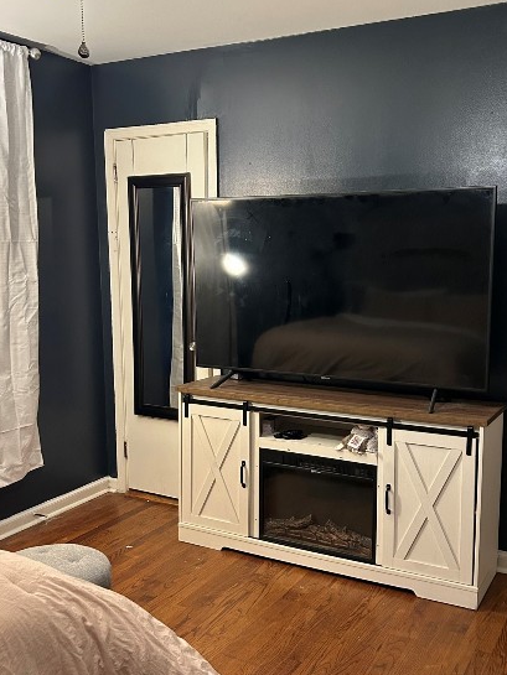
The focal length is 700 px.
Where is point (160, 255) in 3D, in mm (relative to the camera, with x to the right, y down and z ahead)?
(-540, -476, 4090)

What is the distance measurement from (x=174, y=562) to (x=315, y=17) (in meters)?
2.68

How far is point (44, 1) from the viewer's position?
3059 millimetres

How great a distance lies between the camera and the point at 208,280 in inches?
141

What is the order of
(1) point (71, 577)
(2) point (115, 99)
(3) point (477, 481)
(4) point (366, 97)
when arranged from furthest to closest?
(2) point (115, 99) > (4) point (366, 97) > (3) point (477, 481) > (1) point (71, 577)

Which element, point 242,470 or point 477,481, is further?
point 242,470

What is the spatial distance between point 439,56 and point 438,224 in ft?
2.78

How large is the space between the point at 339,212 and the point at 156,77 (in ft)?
4.99

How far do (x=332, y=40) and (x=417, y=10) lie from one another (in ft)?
1.49

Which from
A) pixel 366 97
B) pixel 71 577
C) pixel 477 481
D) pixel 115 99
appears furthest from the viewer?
pixel 115 99

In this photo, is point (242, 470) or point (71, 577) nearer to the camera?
point (71, 577)

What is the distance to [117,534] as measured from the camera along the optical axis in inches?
148

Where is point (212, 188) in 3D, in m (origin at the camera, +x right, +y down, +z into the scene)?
(-0.22, -0.82, 3.87)

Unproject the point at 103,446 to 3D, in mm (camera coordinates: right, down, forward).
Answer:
(-943, 688, 4428)

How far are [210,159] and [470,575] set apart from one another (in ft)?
8.17

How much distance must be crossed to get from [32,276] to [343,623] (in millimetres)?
2309

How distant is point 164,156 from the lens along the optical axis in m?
4.00

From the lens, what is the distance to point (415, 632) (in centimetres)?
274

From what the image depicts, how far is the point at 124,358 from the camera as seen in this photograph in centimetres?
430

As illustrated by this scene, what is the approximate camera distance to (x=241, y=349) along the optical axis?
11.6ft

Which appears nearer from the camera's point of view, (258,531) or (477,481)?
(477,481)

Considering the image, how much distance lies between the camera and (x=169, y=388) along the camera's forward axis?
4.16m

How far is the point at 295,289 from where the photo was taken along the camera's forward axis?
335 centimetres
